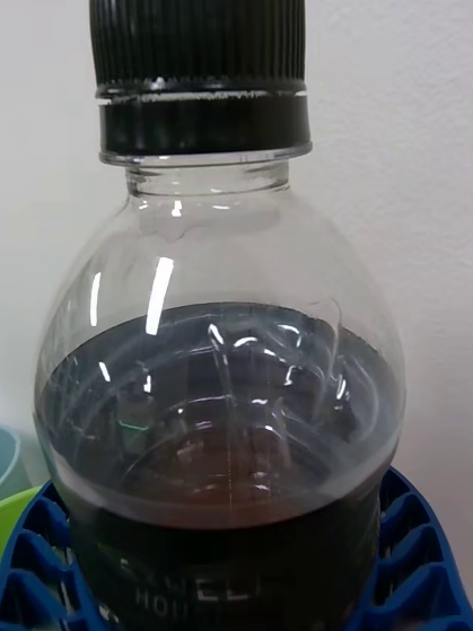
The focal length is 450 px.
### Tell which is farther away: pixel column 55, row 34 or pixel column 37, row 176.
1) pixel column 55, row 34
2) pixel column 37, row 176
2

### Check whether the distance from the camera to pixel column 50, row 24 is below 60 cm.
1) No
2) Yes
2

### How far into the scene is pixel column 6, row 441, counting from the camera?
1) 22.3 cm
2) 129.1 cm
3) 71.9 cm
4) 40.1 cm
4

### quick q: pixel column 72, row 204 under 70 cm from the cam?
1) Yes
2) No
1

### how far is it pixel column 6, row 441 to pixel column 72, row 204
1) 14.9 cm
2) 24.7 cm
2

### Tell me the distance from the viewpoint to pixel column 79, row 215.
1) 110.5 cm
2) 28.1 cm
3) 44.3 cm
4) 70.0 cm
2

